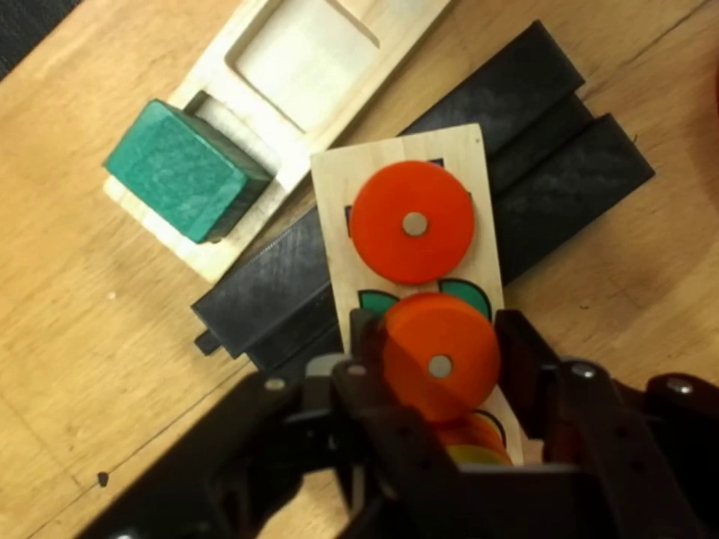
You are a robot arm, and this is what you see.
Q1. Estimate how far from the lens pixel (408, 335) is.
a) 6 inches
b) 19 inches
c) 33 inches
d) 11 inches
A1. a

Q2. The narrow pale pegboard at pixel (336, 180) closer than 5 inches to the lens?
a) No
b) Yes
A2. a

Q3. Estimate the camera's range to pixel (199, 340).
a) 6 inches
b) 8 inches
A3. b

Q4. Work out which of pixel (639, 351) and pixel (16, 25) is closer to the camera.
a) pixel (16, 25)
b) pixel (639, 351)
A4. b

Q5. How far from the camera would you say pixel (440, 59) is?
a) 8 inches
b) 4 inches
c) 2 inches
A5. a

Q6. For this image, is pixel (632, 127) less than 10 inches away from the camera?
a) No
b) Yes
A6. b

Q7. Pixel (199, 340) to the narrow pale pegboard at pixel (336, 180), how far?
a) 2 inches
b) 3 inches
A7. b

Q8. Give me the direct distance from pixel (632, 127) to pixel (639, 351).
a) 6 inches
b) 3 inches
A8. b

